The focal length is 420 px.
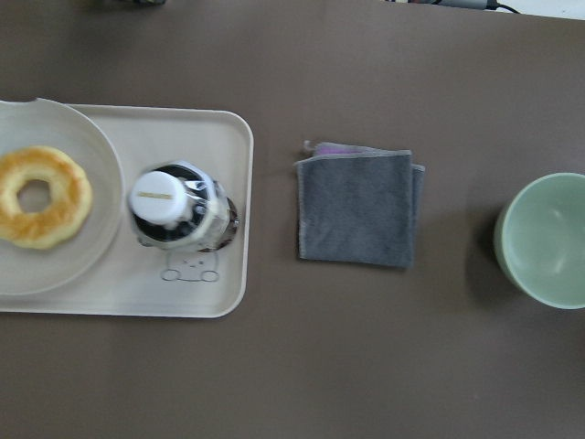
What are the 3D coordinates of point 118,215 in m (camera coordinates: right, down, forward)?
(-0.180, -0.003, 0.435)

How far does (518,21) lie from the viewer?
1.625ft

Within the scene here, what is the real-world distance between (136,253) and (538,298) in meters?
0.415

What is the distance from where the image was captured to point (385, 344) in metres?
0.459

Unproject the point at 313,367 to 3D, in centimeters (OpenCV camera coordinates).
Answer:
(2.2, 16.0, 45.4)

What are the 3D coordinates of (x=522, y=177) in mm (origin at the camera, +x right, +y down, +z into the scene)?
(260, -46, 481)

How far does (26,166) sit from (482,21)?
20.57 inches

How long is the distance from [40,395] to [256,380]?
0.225 m

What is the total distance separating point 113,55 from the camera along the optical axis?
0.469 meters

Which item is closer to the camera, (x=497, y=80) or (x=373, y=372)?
(x=373, y=372)

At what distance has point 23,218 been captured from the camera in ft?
1.372

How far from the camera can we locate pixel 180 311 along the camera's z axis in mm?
450

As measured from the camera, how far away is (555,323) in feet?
1.542

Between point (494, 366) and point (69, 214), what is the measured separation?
47.7 cm

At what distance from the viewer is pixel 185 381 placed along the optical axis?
1.465 ft

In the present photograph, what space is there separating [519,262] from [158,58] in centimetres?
45.9

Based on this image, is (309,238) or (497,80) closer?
(309,238)

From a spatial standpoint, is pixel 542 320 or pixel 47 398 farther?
pixel 542 320

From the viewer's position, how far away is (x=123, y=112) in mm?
460

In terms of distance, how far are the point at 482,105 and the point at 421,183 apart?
117 mm

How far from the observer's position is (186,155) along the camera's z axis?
46.3cm
